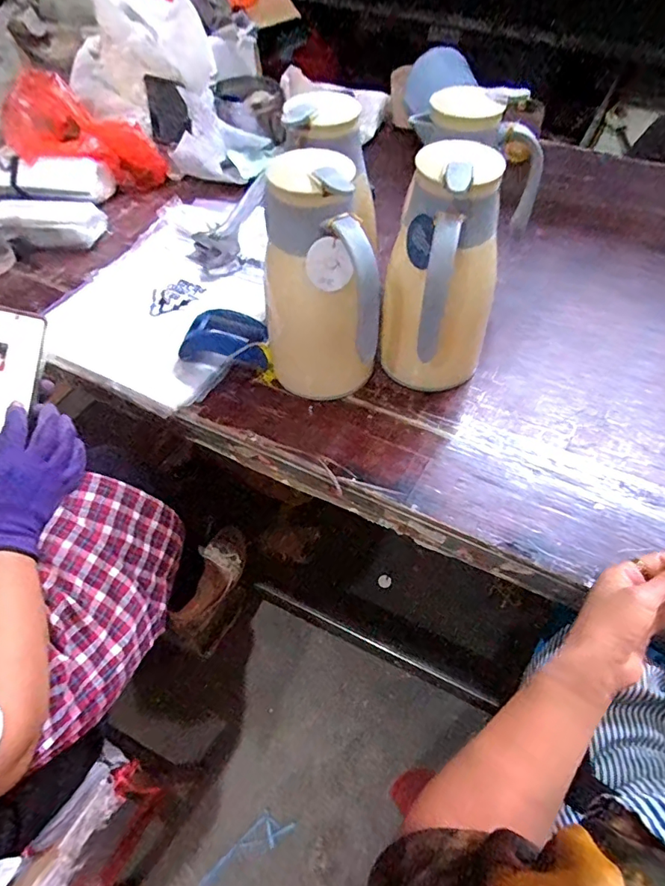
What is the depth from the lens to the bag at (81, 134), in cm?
89.3
